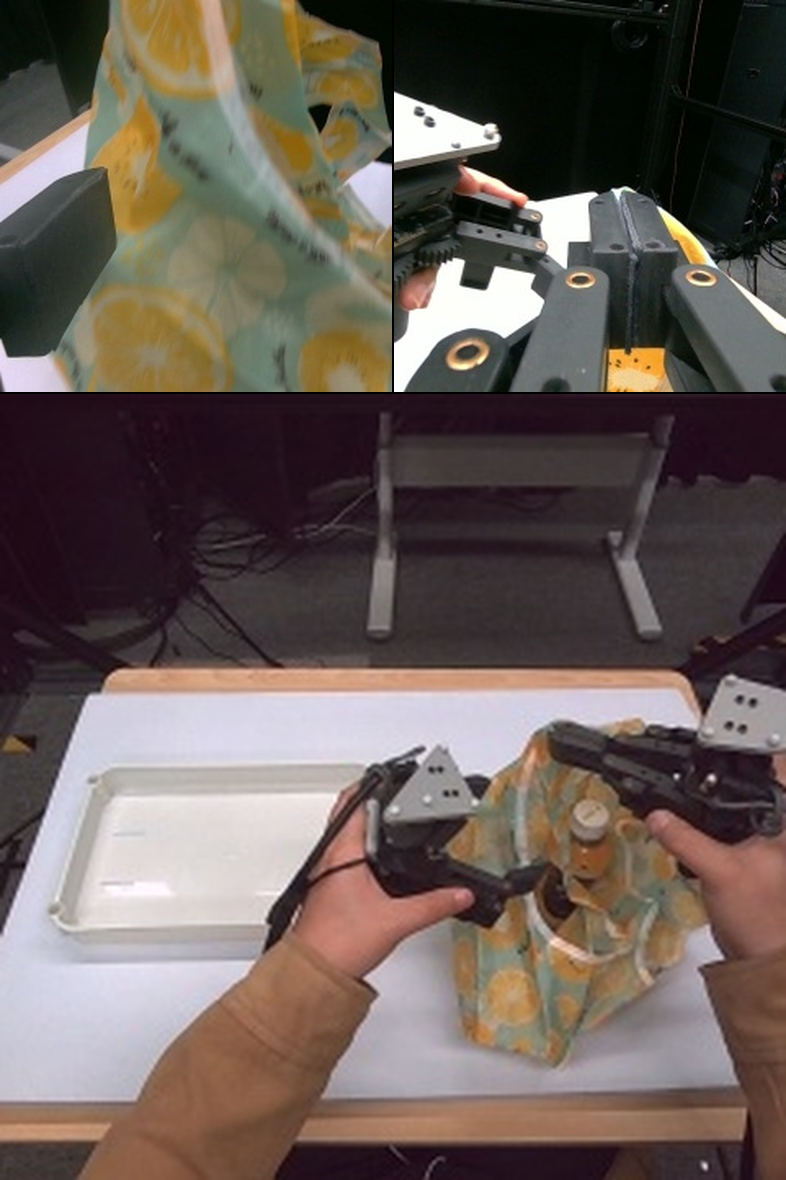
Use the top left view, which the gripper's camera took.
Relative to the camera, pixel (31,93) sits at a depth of 2.14 m.
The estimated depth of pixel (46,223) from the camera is 0.07 m.
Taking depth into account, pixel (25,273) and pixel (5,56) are 2.54 m apart.
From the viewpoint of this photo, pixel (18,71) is 2.32 m away.
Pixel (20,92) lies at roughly 2.16 m from the camera.
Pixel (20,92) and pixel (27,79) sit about 0.19 m from each other.
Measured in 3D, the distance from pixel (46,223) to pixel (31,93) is 2.32 m.
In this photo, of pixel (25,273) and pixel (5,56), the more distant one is pixel (5,56).
